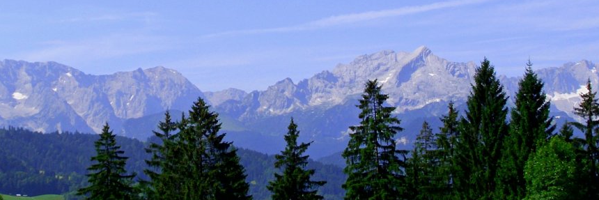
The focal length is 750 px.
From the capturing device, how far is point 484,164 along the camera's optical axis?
5203cm

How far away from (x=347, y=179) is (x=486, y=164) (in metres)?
11.6

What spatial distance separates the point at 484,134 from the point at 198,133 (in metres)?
19.5

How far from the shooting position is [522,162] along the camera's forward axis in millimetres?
48245

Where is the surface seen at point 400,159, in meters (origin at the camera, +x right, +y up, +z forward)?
(8.01, -4.71, 59.64)

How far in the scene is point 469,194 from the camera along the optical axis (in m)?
52.9

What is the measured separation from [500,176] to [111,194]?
30.3m

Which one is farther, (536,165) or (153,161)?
(153,161)

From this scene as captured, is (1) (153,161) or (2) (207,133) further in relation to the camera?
(1) (153,161)

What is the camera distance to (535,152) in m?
47.5

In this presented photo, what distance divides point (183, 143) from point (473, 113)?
2041 cm

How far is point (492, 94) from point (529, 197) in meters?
9.44

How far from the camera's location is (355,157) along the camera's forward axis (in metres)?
59.2

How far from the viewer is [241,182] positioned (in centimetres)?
5324

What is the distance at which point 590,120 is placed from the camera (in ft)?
182

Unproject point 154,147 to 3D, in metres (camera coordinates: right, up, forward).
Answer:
(-11.16, -3.66, 58.53)

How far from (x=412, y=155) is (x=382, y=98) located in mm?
11499

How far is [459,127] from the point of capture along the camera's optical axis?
177 ft

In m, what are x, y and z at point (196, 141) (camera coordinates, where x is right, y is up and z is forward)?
(-6.60, -2.69, 48.63)

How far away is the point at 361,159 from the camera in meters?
58.5

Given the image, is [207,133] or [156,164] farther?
[156,164]
